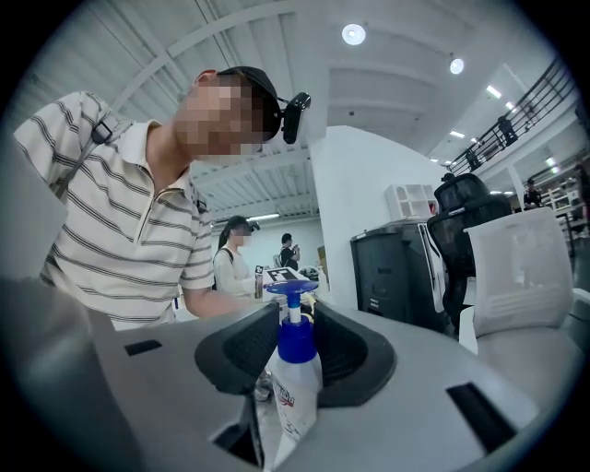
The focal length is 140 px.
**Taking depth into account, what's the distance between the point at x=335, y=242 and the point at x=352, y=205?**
109 cm

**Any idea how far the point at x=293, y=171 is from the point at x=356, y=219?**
154 cm

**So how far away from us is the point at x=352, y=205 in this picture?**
220 cm

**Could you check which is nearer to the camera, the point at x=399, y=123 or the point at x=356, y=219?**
The point at x=356, y=219

